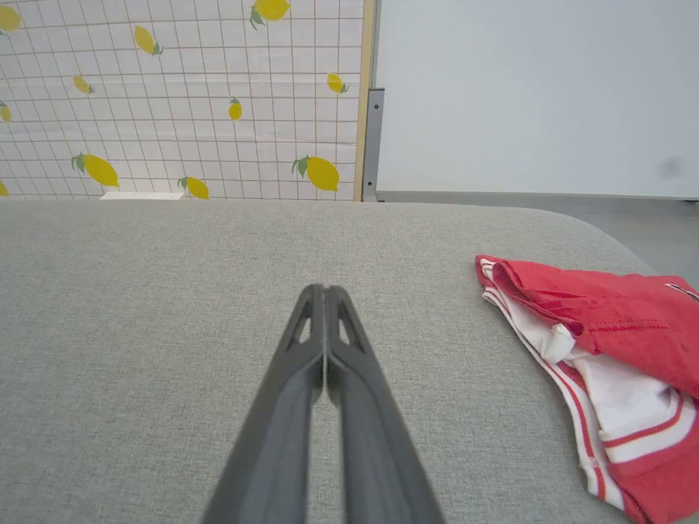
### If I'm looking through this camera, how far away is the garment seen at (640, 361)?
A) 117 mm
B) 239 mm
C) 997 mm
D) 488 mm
B)

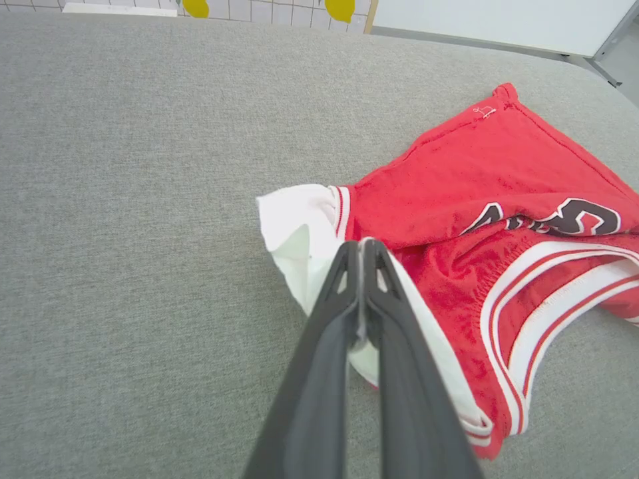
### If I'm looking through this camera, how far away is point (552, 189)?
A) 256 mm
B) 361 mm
A)

